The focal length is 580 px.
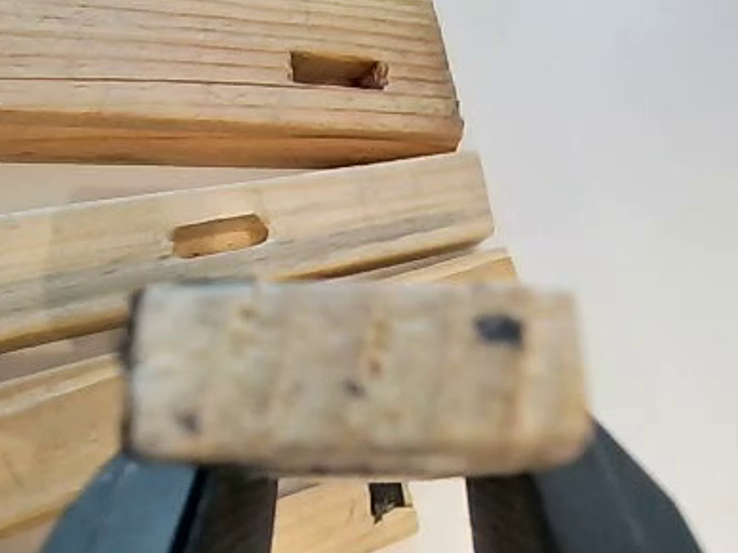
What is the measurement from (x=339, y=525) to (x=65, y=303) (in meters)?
0.091

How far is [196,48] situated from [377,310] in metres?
0.155

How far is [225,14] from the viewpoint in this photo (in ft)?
0.644

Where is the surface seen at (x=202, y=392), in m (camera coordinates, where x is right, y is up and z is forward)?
(-0.018, -0.013, 0.064)

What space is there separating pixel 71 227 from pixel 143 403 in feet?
0.353

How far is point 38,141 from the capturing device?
0.174 m

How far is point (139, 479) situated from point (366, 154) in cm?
16.6

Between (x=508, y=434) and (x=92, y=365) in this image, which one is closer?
(x=508, y=434)

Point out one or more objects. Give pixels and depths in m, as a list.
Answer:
- short crossbar [354, 379]: 0.062 m

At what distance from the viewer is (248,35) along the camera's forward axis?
19.7cm

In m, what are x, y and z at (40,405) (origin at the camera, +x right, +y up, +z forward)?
(-0.077, -0.031, 0.138)

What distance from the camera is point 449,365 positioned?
62 mm

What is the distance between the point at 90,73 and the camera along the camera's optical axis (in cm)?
17.2

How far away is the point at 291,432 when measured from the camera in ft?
0.201

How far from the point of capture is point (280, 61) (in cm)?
19.8

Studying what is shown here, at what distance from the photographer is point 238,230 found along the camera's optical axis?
0.174 m

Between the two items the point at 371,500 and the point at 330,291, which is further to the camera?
the point at 371,500

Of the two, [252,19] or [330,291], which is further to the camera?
[252,19]
